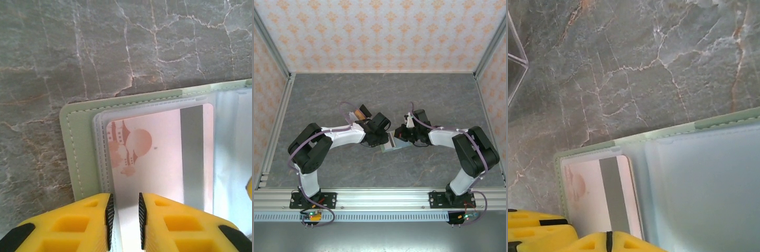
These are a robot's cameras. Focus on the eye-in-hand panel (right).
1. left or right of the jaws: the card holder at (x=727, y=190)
right
